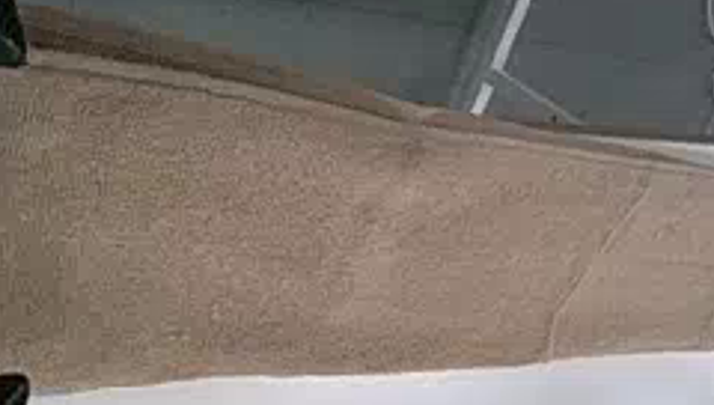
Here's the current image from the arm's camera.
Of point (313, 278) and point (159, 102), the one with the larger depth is point (313, 278).
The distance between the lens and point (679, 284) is 20.2 inches.
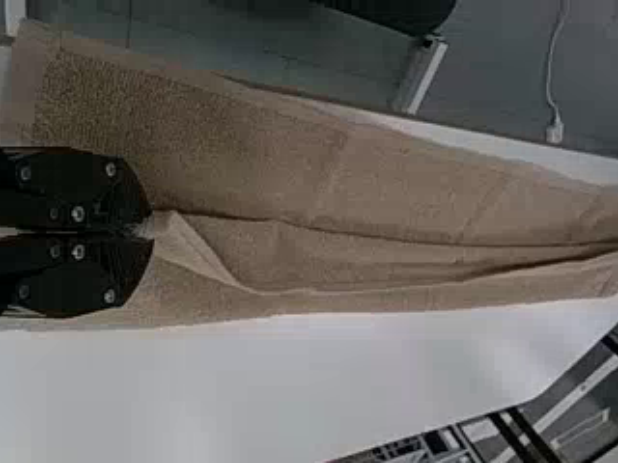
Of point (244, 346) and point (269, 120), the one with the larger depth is point (244, 346).
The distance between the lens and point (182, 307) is 12.9 inches.
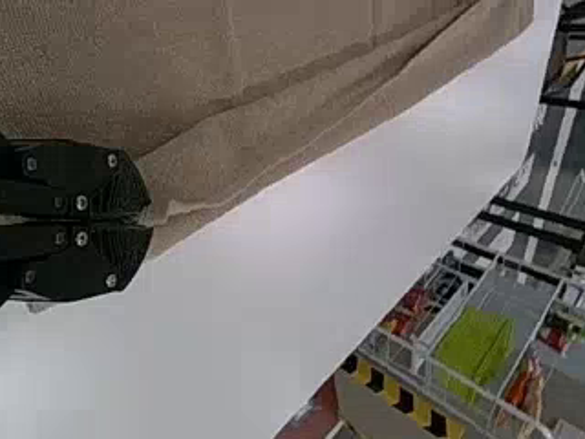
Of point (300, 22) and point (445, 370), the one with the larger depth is point (445, 370).
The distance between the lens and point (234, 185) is 13.7 inches.
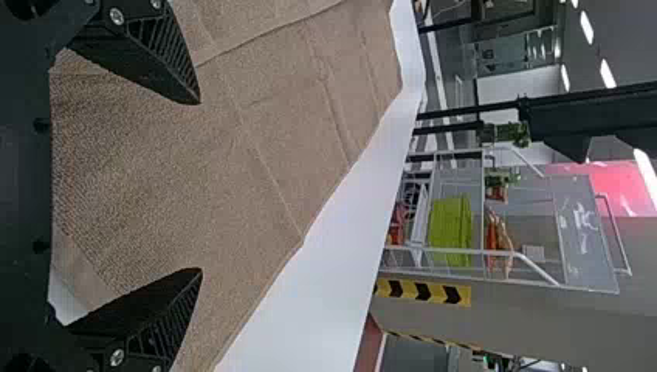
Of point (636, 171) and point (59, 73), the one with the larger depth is point (636, 171).
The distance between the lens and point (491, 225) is 63.7 inches.
